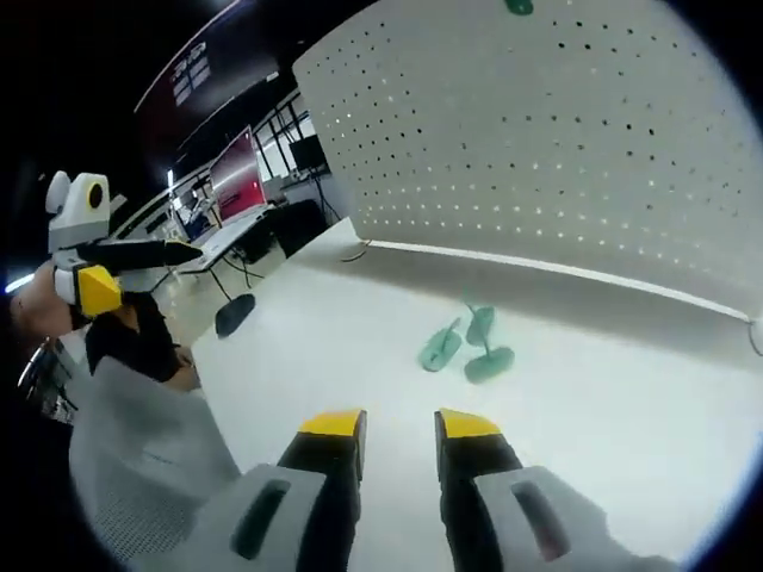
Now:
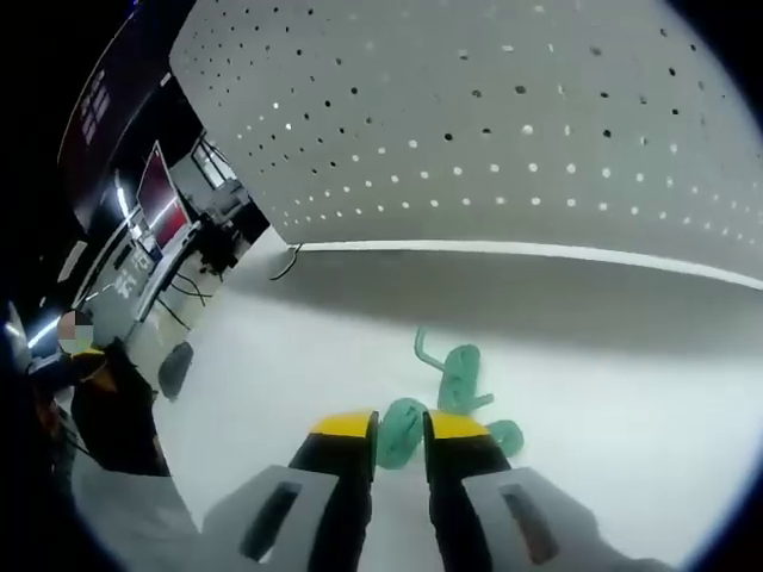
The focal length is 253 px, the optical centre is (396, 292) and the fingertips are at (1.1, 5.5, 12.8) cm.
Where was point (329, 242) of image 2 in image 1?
[394, 242]
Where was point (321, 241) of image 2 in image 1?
[387, 240]
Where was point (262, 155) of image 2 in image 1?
[359, 153]
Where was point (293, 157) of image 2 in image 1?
[385, 163]
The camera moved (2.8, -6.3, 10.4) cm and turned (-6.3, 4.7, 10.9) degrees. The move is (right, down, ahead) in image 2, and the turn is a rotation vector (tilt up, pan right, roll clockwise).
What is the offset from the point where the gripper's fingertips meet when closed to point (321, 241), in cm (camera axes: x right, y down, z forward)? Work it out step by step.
In image 1: (387, 240)
Lens distortion: too large to triangulate
Estimated depth ~ 29.3 cm
Right of the camera ~ -9.1 cm
Down from the camera ~ -6.3 cm
Offset = (right, down, depth) - fingertips = (-9.1, -6.3, 29.3) - (1.1, 5.5, 12.8) = (-10.2, -11.8, 16.5) cm
Is that point where the fingertips would close? no
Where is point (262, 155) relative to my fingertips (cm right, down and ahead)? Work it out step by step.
In image 1: (359, 153)
Lens distortion: too large to triangulate
Estimated depth ~ 20.5 cm
Right of the camera ~ -13.8 cm
Down from the camera ~ -14.2 cm
Offset = (right, down, depth) - fingertips = (-13.8, -14.2, 20.5) - (1.1, 5.5, 12.8) = (-14.9, -19.7, 7.7) cm
Is that point where the fingertips would close? no
